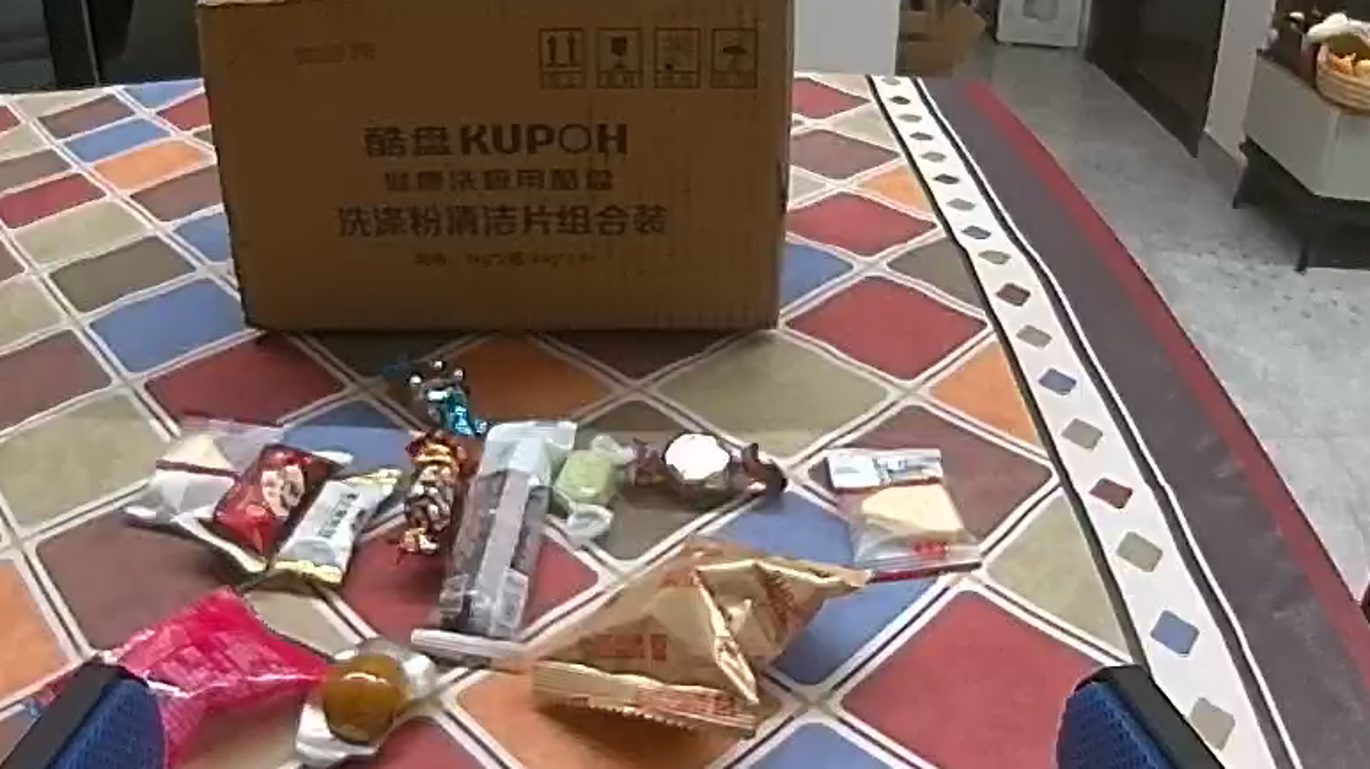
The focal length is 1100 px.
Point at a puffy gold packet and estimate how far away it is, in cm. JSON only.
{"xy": [679, 640], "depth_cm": 27.1}
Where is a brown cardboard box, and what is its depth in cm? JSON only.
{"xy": [541, 128], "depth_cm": 40.8}
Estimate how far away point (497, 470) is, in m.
0.362
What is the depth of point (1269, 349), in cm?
178.1
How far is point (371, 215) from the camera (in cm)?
43.0
